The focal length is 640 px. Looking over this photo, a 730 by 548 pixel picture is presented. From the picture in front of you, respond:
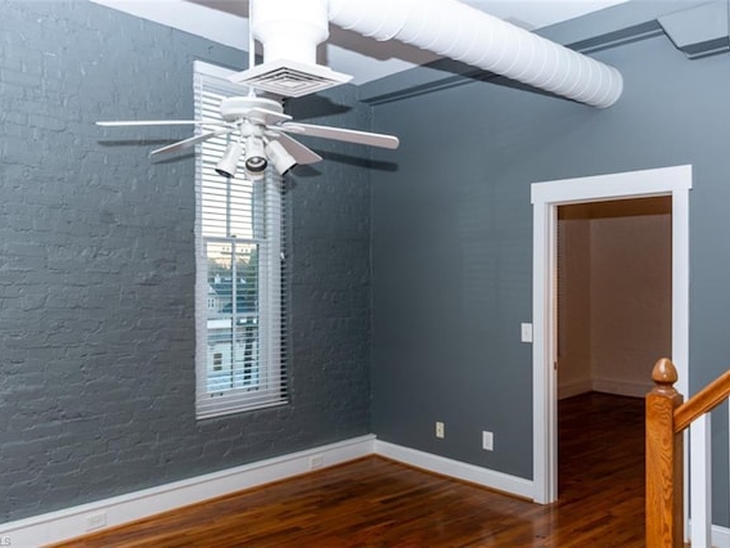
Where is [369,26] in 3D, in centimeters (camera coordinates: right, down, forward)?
(2, -103, 269)

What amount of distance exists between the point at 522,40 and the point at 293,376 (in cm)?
280

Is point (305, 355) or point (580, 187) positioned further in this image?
point (305, 355)

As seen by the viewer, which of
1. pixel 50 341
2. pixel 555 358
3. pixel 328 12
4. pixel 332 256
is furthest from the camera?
pixel 332 256

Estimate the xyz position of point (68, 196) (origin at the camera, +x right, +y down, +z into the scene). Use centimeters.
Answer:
(-167, -44, 364)

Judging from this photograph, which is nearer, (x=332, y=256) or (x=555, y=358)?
(x=555, y=358)

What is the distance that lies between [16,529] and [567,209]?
617 cm

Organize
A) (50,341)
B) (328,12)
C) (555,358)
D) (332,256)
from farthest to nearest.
(332,256), (555,358), (50,341), (328,12)

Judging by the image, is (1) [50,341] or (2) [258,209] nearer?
(1) [50,341]

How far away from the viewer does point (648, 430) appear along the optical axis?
2145 millimetres

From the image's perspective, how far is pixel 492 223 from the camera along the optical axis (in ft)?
14.9

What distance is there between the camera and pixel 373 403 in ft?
17.5

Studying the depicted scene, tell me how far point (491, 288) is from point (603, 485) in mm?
1589

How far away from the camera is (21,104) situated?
3470 millimetres

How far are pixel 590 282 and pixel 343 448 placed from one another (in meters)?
4.62

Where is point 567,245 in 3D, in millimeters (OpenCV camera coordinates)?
(2485, -355, 7913)

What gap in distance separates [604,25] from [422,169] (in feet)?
5.64

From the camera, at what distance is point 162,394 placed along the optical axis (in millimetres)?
4030

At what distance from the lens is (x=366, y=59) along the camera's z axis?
464 centimetres

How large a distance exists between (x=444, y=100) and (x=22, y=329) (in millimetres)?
3223

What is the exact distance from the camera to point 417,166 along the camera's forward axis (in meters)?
5.05

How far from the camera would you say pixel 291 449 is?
4.74 m

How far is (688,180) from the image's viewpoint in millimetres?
3588
